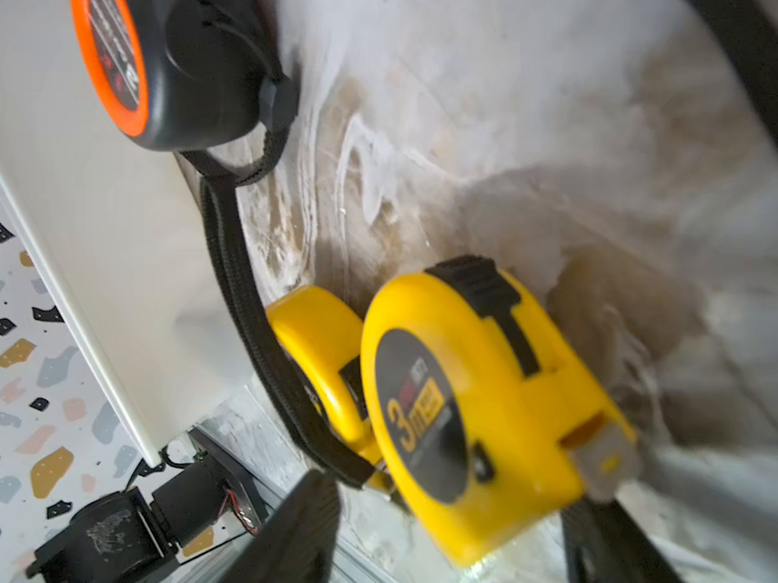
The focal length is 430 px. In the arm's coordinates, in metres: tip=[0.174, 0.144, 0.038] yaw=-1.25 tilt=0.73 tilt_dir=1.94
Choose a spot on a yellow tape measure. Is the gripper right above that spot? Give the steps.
Yellow tape measure: at (475, 414)
Spot straight below the gripper: (452, 489)
Error right in the picture ≈ 0.009 m
Error up in the picture ≈ 0.032 m
Picture right, in the arm's axes = (cos(yaw), sin(yaw)) = (cos(-1.25), sin(-1.25)) = (0.315, -0.949)
Picture up, in the arm's axes = (-sin(yaw), cos(yaw)) = (0.949, 0.315)
Move = error right × picture right + error up × picture up = 0.009 × (0.315, -0.949) + 0.032 × (0.949, 0.315) = (0.033, 0.002) m
Target = tip + move = (0.174, 0.144) + (0.033, 0.002) = (0.207, 0.146) m
Distance to move = √(0.033² + 0.002²) = 0.033 m
Lined up (within 0.02 m)? 0.033 ≥ 0.02, so no
